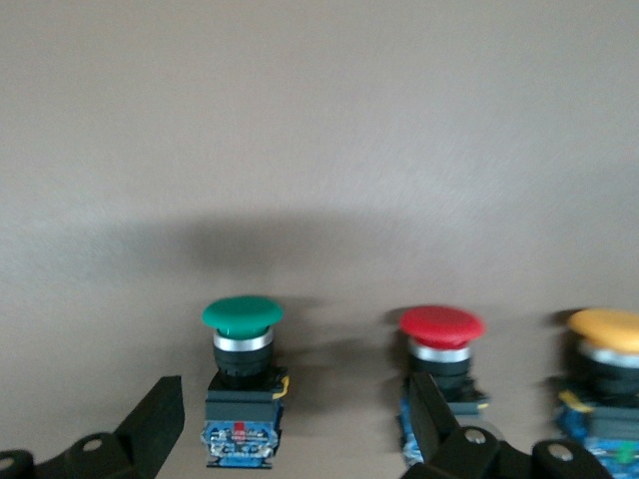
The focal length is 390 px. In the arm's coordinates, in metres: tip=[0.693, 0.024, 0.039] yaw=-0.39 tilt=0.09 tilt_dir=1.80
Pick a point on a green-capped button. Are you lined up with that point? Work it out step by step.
Green-capped button: at (242, 383)
Going straight down, the gripper lands at: (305, 348)
Gap right in the image: about -0.029 m
Gap up in the image: about -0.010 m
Image right, in the arm's axes = (cos(yaw), sin(yaw)) = (cos(-0.39), sin(-0.39)) = (0.925, -0.380)
Image up, in the arm's axes = (-sin(yaw), cos(yaw)) = (0.380, 0.925)
Move = gap right * image right + gap up * image up = -0.029 * (0.925, -0.380) + (-0.010) * (0.380, 0.925) = (-0.031, 0.002) m
New position = tip + move = (0.693, 0.024) + (-0.031, 0.002) = (0.662, 0.026) m
Distance to move = sqrt((-0.031)^2 + 0.002^2) = 0.031 m
Lined up (within 0.02 m)? 0.031 >= 0.02, so no
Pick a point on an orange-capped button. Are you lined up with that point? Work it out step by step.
Orange-capped button: at (604, 370)
Going straight down, the gripper lands at: (305, 348)
Gap right in the image: about 0.142 m
Gap up in the image: about -0.003 m
Image right, in the arm's axes = (cos(yaw), sin(yaw)) = (cos(-0.39), sin(-0.39)) = (0.925, -0.380)
Image up, in the arm's axes = (-sin(yaw), cos(yaw)) = (0.380, 0.925)
Move = gap right * image right + gap up * image up = 0.142 * (0.925, -0.380) + (-0.003) * (0.380, 0.925) = (0.130, -0.057) m
New position = tip + move = (0.693, 0.024) + (0.130, -0.057) = (0.823, -0.033) m
Distance to move = sqrt(0.130^2 + (-0.057)^2) = 0.142 m
Lined up (within 0.02 m)? 0.142 >= 0.02, so no
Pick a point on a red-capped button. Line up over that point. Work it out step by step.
Red-capped button: at (441, 344)
Going straight down, the gripper lands at: (305, 348)
Gap right in the image: about 0.065 m
Gap up in the image: about 0.010 m
Image right, in the arm's axes = (cos(yaw), sin(yaw)) = (cos(-0.39), sin(-0.39)) = (0.925, -0.380)
Image up, in the arm's axes = (-sin(yaw), cos(yaw)) = (0.380, 0.925)
Move = gap right * image right + gap up * image up = 0.065 * (0.925, -0.380) + 0.010 * (0.380, 0.925) = (0.064, -0.015) m
New position = tip + move = (0.693, 0.024) + (0.064, -0.015) = (0.757, 0.009) m
Distance to move = sqrt(0.064^2 + (-0.015)^2) = 0.066 m
Lined up before the move (within 0.02 m)? 0.066 >= 0.02, so no
